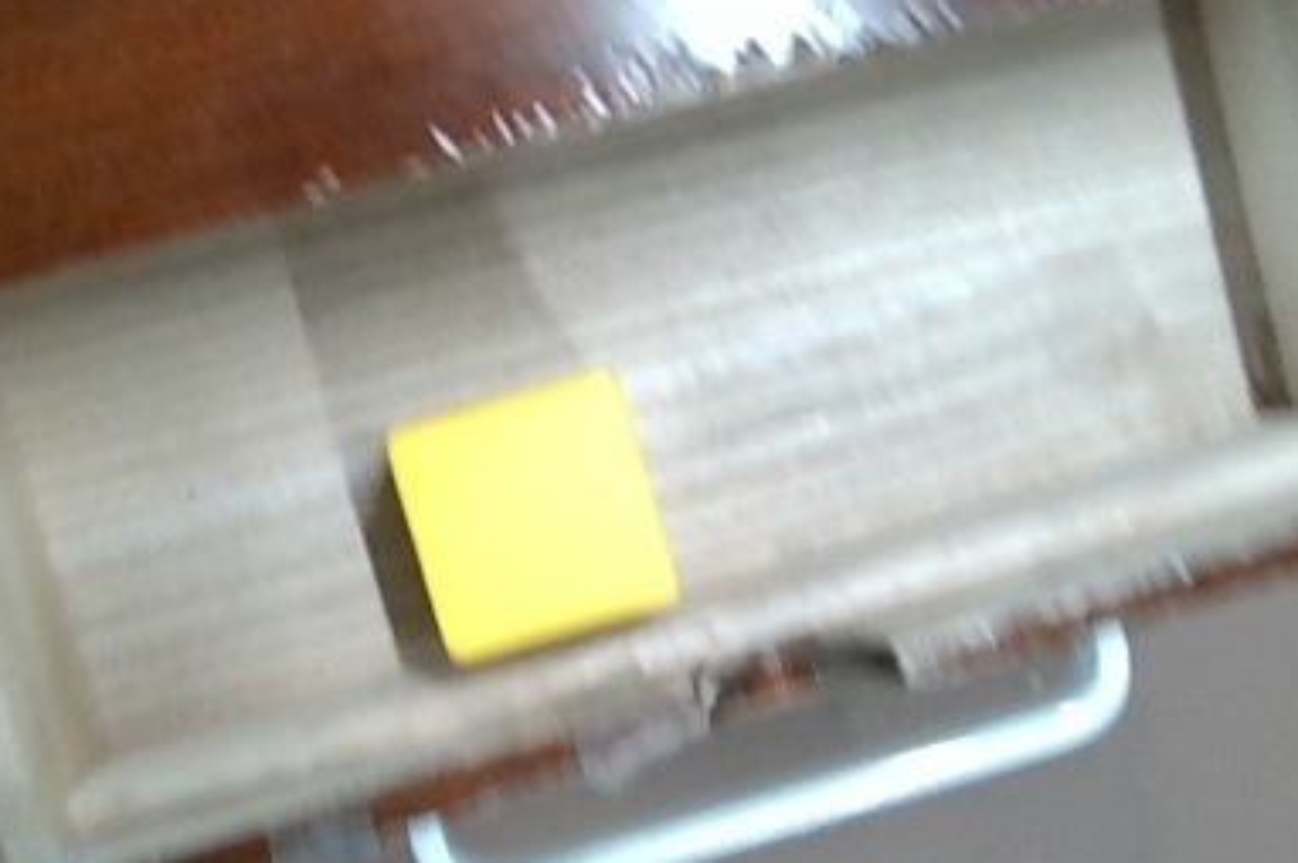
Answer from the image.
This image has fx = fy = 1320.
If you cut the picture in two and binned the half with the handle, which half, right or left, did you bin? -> Right
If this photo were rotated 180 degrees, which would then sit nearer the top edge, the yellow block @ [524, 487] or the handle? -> The handle
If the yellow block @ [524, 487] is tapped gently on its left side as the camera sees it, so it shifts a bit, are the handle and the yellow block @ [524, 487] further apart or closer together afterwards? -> Closer together
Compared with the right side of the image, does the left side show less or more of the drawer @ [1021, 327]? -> Less
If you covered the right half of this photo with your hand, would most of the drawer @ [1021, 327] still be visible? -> No
